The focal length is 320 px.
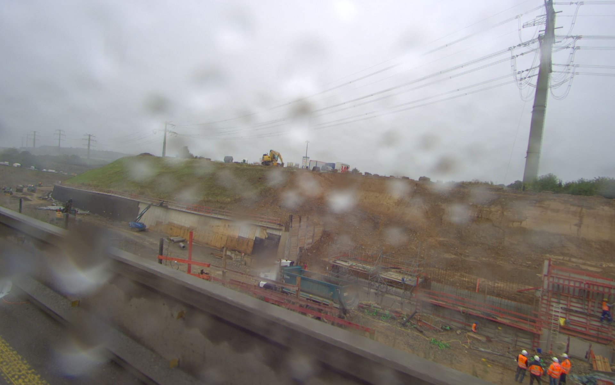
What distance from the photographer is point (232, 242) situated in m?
50.4

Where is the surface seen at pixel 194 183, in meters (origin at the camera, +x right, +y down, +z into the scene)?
(-26.82, -3.86, 74.40)

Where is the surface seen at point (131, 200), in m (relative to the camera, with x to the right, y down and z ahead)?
(-42.40, -0.27, 75.44)

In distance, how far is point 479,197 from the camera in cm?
5527

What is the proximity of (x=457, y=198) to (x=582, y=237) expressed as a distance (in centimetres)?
1784

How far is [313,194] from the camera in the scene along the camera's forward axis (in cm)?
5683

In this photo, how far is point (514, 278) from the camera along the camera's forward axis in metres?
38.6

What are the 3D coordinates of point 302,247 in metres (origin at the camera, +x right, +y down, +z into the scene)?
(-0.97, 6.94, 48.87)

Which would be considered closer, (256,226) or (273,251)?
(273,251)

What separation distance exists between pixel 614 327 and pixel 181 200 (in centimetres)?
6756

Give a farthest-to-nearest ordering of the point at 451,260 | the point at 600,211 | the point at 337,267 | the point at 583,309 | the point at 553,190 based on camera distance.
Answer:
the point at 553,190
the point at 600,211
the point at 451,260
the point at 337,267
the point at 583,309

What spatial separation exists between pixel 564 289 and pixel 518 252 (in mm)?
19835

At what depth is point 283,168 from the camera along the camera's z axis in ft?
221

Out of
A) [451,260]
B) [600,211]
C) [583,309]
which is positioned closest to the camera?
[583,309]

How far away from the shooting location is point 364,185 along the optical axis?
209 ft

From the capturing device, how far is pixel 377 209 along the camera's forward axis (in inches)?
2250

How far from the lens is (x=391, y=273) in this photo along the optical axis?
3341cm

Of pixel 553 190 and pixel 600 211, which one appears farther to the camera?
pixel 553 190

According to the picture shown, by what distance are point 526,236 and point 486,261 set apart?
1035cm

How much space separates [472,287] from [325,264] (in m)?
19.2

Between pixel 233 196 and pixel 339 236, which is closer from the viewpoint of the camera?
pixel 339 236

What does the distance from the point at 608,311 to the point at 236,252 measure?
41498 millimetres

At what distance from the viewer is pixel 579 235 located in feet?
143
